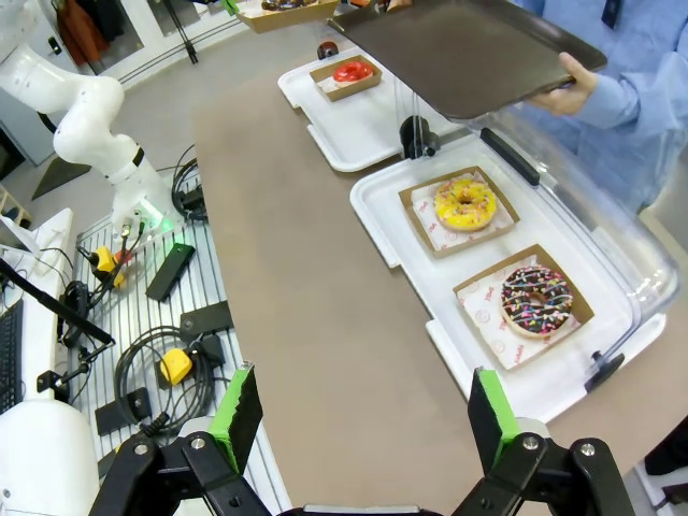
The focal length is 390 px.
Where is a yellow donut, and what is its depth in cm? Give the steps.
Pixel: (464, 201)
Endpoints: (434, 205), (496, 205)
Apparent size = 496 - 434 = 62 px
Actual size: about 9.2 cm
Depth = focal length * actual size / apparent size = 390 * 9.2 / 62 = 57.9 cm
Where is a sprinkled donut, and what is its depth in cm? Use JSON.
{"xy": [535, 292], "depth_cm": 43.7}
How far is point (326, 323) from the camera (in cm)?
52.9
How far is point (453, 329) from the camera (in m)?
0.47
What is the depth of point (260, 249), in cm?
62.7
